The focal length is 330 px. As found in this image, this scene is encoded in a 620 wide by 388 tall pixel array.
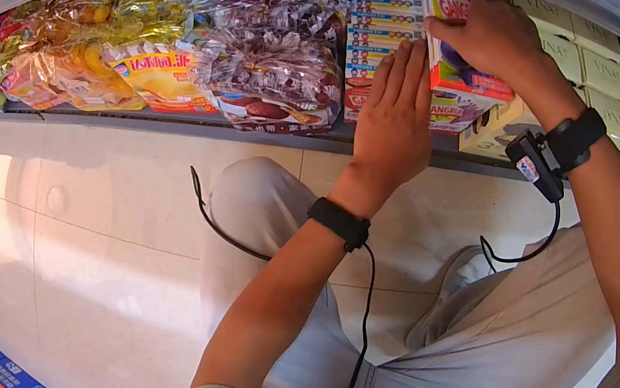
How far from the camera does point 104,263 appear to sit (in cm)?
71.7

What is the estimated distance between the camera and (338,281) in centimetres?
65.5

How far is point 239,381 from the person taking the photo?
261 millimetres

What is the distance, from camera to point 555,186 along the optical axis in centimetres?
23.5

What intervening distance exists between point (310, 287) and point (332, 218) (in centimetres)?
6.8

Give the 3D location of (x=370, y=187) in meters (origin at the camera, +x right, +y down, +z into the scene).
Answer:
(0.058, -0.006, 0.312)

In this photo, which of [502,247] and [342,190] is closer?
[342,190]

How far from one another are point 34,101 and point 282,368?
0.71 meters

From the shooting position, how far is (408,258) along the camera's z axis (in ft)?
2.19

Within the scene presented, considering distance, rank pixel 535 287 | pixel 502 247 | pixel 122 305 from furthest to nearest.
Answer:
pixel 122 305
pixel 502 247
pixel 535 287

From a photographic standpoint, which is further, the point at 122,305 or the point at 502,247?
the point at 122,305

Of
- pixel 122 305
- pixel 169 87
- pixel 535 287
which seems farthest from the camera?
pixel 122 305

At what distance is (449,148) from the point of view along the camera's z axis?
0.48 m

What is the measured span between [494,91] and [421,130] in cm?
9.2

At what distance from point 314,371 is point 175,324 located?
1.662ft

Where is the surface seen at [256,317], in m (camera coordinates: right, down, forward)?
(-0.047, 0.111, 0.275)

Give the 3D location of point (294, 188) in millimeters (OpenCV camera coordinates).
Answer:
(-21, -7, 452)

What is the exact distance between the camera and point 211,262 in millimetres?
397

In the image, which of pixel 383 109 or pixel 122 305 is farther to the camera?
pixel 122 305

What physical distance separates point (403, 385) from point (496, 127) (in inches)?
12.91

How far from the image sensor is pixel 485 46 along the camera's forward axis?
235mm

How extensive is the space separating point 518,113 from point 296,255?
282mm

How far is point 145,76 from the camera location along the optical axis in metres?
0.40
